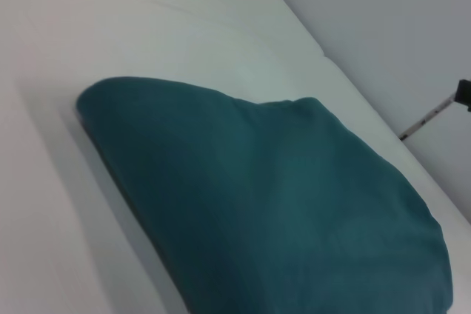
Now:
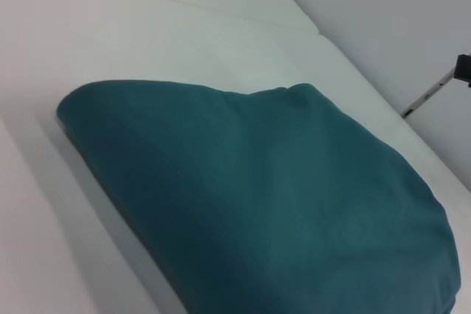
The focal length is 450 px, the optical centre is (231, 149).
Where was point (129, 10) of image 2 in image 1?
[145, 18]
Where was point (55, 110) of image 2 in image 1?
[74, 102]
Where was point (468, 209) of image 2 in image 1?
[462, 232]
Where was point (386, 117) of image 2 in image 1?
[384, 138]
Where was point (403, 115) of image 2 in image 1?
[401, 139]
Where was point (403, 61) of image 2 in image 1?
[404, 85]
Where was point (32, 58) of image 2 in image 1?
[55, 53]
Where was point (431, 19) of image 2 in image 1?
[432, 46]
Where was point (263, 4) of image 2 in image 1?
[270, 23]
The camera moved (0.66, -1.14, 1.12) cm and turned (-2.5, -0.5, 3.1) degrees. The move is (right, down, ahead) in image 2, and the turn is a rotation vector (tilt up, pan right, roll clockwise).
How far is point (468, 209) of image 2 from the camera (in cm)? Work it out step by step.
Match in image 1: (462, 232)
Lens distortion: small
Corrected for the turn = (462, 232) rotated by (2.5, 0.5, -3.1) degrees = (469, 200)
Disparity in y = 200 − 209 = -9 px, too small to triangulate
Depth by eye ≈ 61.8 cm
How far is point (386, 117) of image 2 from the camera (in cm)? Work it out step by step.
Match in image 1: (384, 138)
Lens distortion: small
Corrected for the turn = (384, 138) rotated by (2.5, 0.5, -3.1) degrees = (387, 110)
Disparity in y = 110 − 117 = -7 px, too small to triangulate
Depth by eye ≈ 67.1 cm
